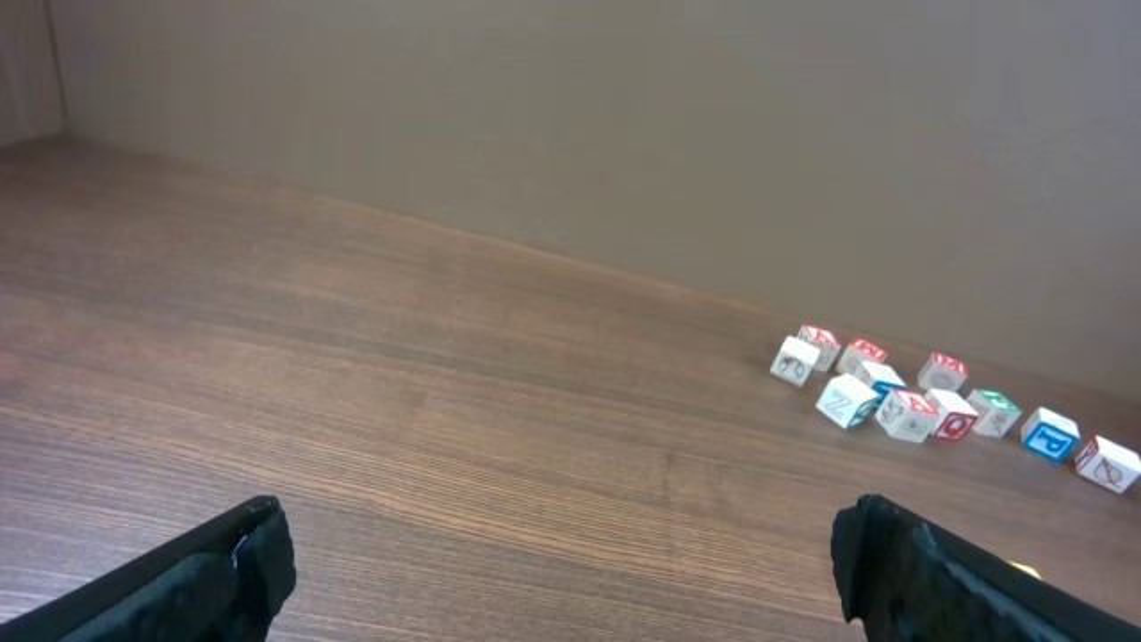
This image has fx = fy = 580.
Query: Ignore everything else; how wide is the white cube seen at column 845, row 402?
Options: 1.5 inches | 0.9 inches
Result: 1.5 inches
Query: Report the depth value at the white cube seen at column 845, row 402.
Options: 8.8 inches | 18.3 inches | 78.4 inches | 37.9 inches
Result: 18.3 inches
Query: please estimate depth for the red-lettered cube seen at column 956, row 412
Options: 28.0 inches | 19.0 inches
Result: 19.0 inches
